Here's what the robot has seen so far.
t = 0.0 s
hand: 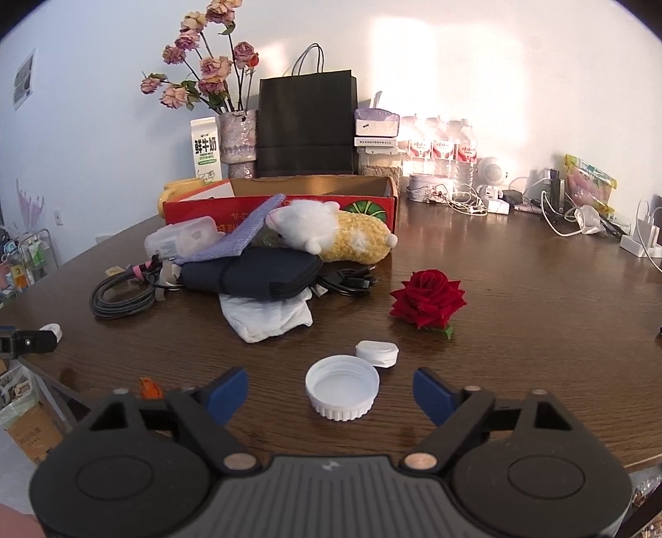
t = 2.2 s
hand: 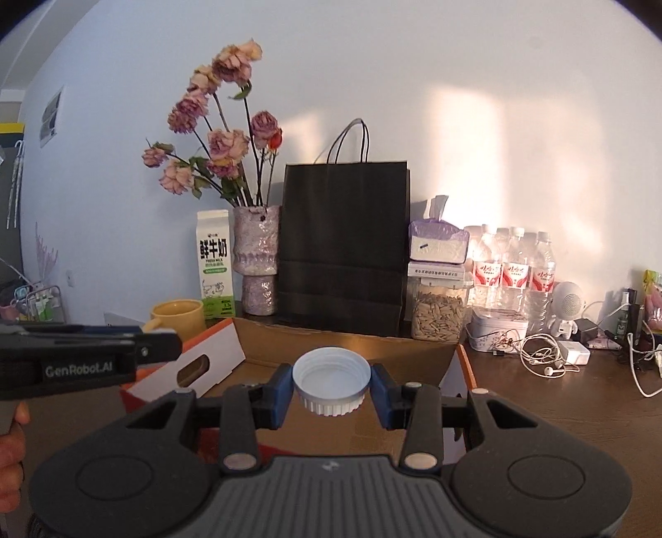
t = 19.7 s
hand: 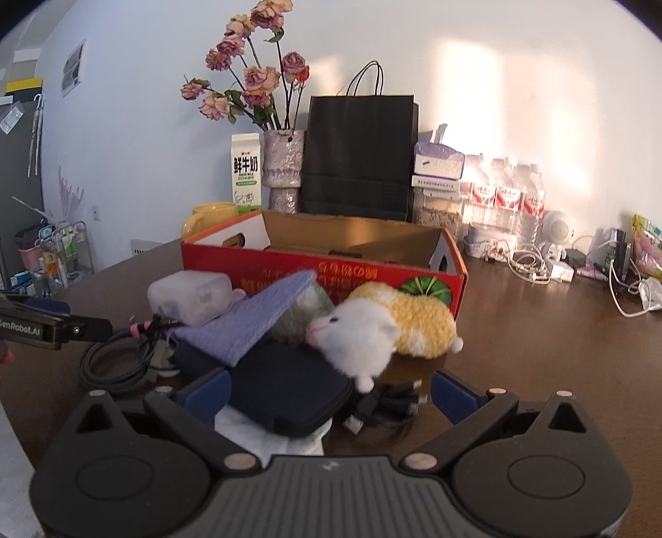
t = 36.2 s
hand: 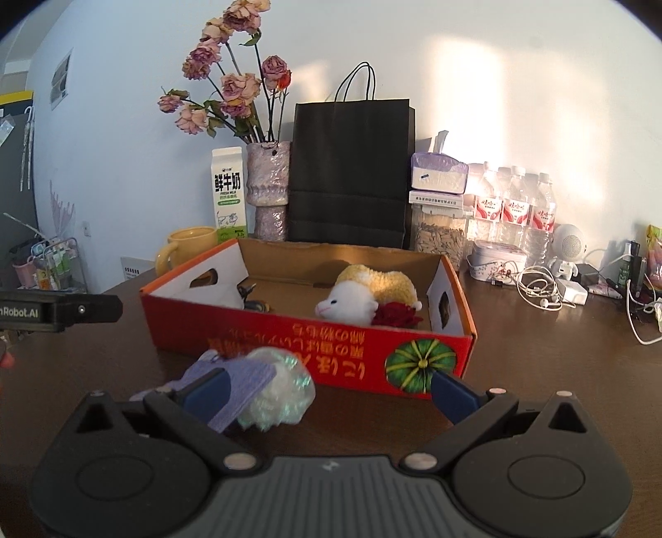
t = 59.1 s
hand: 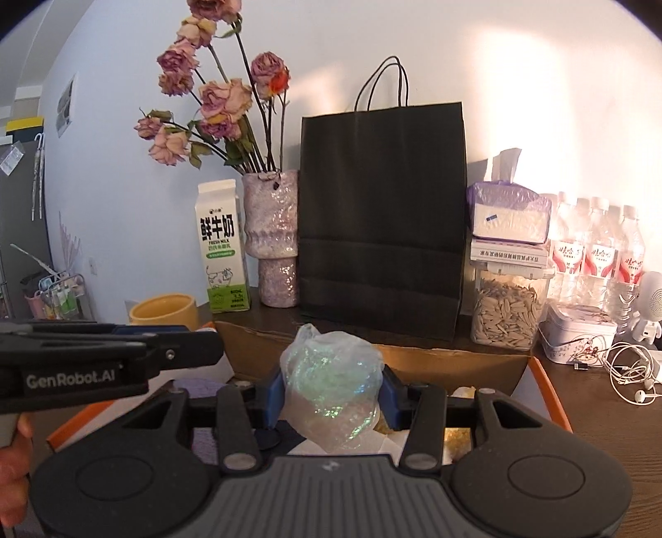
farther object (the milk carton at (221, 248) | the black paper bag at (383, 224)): The milk carton.
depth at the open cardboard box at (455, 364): 25.3 cm.
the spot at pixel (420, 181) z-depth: 37.3 cm.
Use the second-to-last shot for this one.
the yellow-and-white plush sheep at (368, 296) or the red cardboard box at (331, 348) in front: The red cardboard box.
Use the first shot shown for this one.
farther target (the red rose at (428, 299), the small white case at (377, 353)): The red rose.
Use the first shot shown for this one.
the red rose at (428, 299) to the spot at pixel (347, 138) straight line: 58.9 cm.
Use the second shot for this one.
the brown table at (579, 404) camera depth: 31.6 cm.
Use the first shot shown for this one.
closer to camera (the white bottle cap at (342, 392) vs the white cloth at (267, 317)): The white bottle cap.
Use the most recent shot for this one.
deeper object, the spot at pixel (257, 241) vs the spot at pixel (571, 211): The spot at pixel (257, 241).
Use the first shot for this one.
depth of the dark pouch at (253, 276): 24.9 cm.
